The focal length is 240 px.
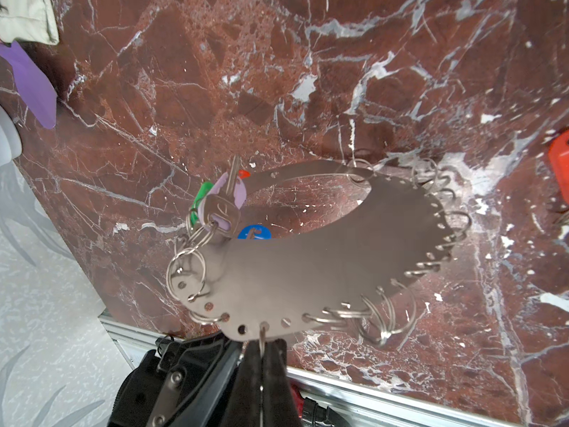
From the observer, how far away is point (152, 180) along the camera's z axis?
289 mm

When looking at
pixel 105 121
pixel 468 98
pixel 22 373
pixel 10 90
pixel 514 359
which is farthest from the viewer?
pixel 22 373

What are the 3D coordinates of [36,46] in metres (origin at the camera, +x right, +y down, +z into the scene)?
(-0.294, -0.187, 0.255)

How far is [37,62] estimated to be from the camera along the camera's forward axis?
0.874 feet

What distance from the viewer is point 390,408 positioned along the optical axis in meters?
0.322

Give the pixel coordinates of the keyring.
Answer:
(332,251)

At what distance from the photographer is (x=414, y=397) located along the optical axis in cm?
29.8

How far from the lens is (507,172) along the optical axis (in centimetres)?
17.6

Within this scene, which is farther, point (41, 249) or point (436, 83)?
point (41, 249)

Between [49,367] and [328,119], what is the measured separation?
2.391 feet

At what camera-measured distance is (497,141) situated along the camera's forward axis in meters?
0.170

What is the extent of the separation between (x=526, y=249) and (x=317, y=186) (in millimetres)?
154

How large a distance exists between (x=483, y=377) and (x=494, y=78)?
0.251 metres

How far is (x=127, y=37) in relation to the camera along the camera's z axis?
0.709 feet

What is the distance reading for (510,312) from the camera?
0.217 m

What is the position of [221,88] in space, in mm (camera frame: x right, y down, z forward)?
(-58, -104, 210)

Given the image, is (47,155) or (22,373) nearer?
(47,155)

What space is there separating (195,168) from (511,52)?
0.828 ft
